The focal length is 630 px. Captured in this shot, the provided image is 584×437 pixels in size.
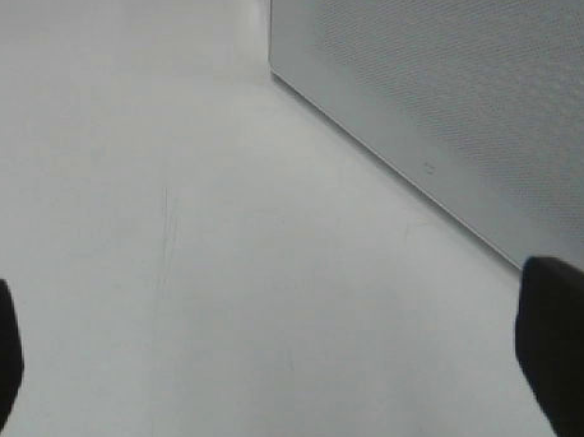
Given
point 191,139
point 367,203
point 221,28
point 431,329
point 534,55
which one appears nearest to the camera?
point 534,55

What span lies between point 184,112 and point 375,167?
0.551 ft

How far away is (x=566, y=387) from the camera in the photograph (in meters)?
0.11

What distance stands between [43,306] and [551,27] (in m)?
0.35

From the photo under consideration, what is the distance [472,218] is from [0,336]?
380 mm

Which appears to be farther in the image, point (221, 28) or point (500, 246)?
point (221, 28)

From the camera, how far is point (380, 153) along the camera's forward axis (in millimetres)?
492

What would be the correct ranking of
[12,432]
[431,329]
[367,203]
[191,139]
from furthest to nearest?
1. [191,139]
2. [367,203]
3. [431,329]
4. [12,432]

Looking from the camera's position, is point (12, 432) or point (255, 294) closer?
point (12, 432)

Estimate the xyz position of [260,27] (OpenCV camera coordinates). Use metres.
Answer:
(-0.030, -0.186, 0.599)

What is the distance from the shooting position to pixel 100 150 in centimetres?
49.8

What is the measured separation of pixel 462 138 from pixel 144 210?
0.23m

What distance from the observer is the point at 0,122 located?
1.689ft

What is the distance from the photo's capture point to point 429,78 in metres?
0.40

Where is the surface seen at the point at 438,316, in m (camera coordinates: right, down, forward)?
(0.094, 0.063, 0.420)

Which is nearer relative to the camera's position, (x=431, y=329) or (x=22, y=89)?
(x=431, y=329)

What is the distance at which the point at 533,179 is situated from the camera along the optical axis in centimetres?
38.1

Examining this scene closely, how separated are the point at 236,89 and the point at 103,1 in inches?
7.57

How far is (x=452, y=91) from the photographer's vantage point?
393 mm

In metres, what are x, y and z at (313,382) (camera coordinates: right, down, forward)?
(0.012, 0.098, 0.391)

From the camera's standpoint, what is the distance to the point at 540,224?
398 mm

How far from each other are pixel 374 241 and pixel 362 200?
37 mm

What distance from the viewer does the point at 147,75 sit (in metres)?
0.55
